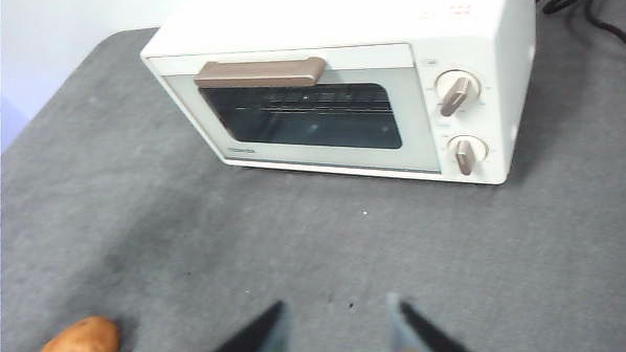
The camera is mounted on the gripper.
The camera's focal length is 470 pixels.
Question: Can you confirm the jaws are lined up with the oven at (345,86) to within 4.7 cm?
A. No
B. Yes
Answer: B. Yes

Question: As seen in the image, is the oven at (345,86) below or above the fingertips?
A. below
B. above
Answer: B. above

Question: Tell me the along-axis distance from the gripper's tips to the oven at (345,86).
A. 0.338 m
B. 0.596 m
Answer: A. 0.338 m

